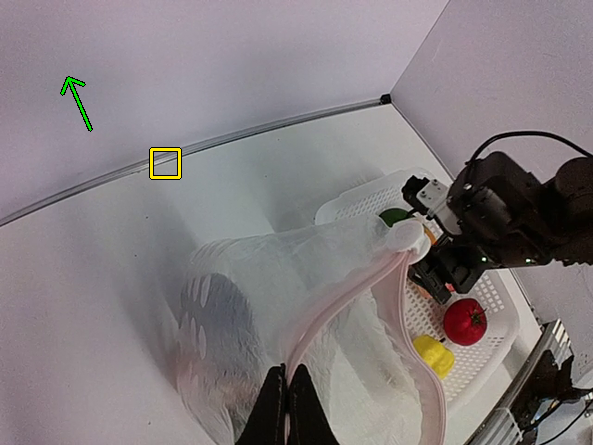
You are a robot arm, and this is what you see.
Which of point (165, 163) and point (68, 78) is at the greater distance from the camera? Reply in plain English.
Point (165, 163), by depth.
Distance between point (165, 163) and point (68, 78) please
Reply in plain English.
Around 23.3 centimetres, point to point.
